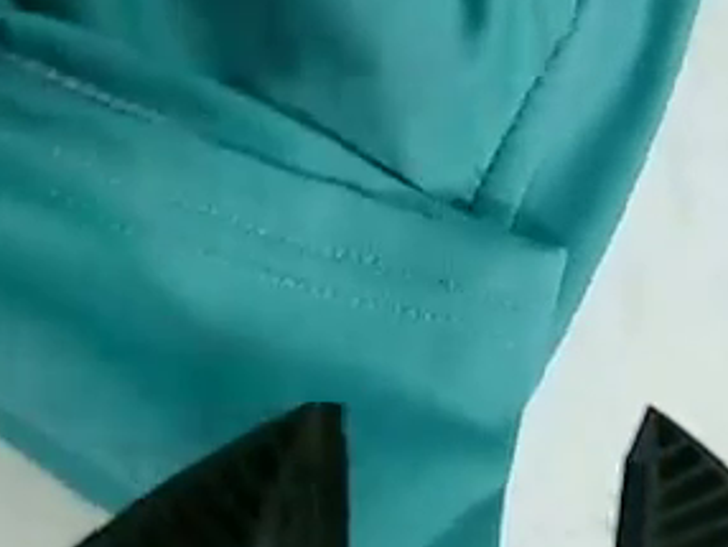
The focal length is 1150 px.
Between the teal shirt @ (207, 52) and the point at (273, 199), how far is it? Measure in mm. 27 mm
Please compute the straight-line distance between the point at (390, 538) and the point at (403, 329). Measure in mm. 37 mm
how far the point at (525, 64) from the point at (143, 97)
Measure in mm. 64 mm
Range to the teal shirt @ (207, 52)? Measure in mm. 194 mm
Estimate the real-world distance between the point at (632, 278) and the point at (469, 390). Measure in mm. 37 mm
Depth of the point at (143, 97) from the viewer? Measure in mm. 191 mm
